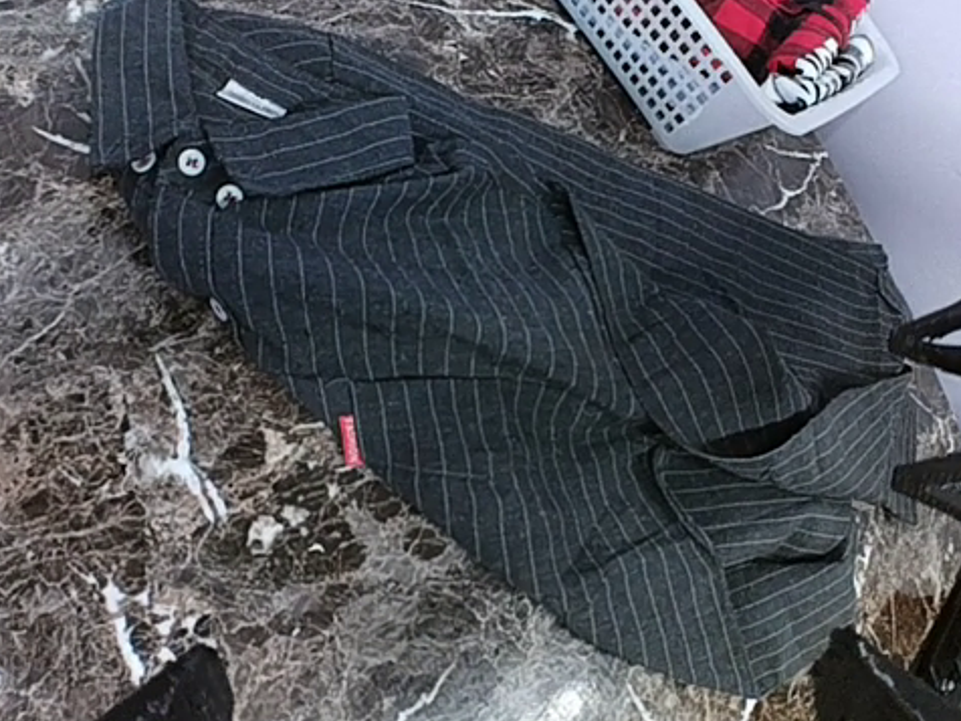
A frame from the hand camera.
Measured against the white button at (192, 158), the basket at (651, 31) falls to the right in the image.
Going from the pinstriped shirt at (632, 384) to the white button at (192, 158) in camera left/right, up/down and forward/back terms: 19.0 cm left, 9.8 cm up and 7.2 cm back.
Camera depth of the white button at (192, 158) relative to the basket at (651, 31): closer.
